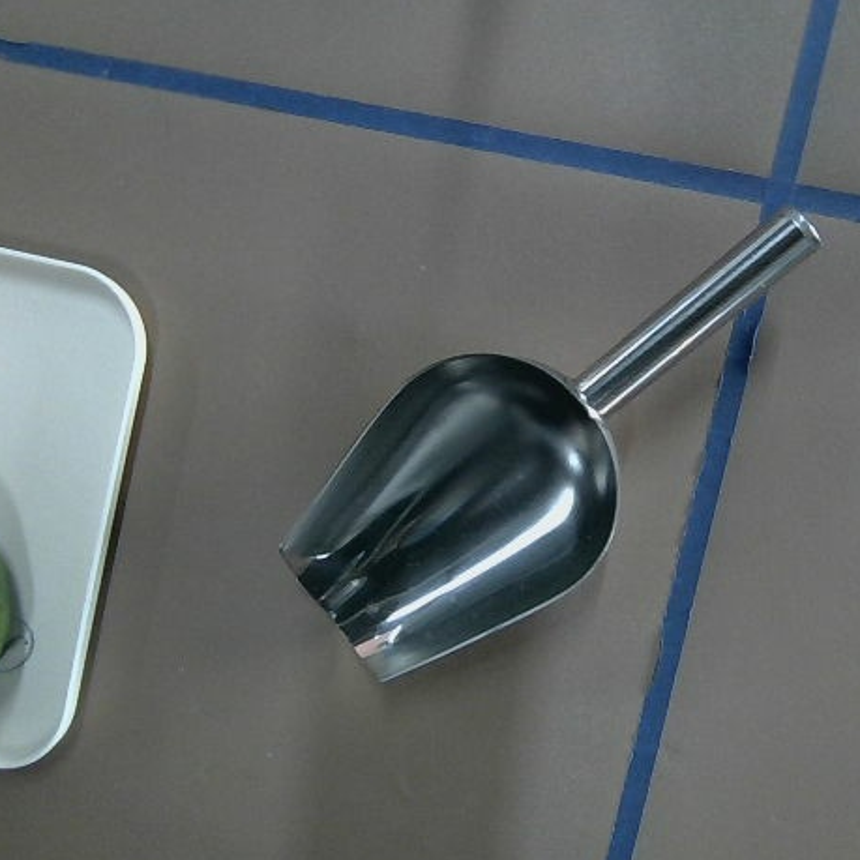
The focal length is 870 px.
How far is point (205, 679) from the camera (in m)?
0.38
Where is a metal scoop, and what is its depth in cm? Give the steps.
Location: (471, 506)
Edge pixels: (330, 613), (810, 225)
Apparent size = sqrt((810 - 330)^2 + (613 - 225)^2) = 617 px
Physical size ≈ 23.6 cm
Distance from the camera = focal length * physical size / apparent size = 870 * 23.6 / 617 = 33.3 cm
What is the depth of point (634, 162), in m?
0.35
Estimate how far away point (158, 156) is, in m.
0.37
